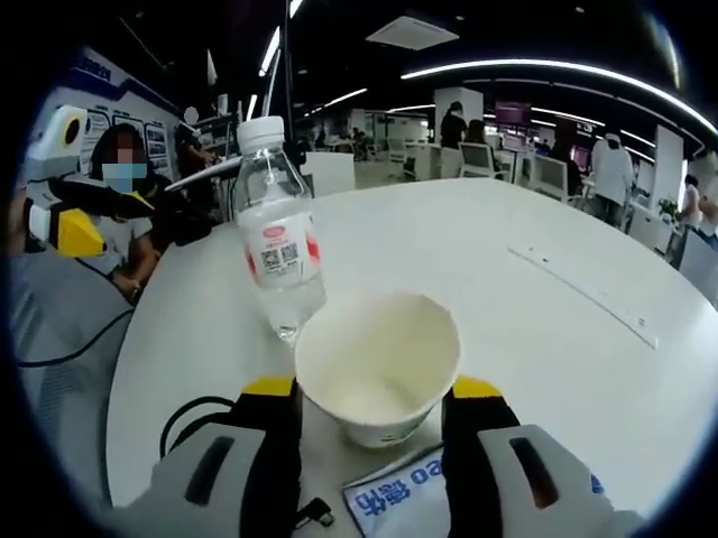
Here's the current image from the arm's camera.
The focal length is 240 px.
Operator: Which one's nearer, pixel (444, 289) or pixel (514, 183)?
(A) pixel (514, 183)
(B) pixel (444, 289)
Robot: B
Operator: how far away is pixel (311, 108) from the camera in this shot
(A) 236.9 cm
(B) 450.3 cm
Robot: B
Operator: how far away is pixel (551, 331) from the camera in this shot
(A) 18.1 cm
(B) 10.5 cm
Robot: A
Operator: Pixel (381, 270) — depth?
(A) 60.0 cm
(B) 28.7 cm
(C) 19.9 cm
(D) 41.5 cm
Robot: B
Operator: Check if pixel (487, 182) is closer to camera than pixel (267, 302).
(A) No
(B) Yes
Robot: A
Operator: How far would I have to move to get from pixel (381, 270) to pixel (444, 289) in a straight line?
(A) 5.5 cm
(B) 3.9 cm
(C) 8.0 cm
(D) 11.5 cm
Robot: C
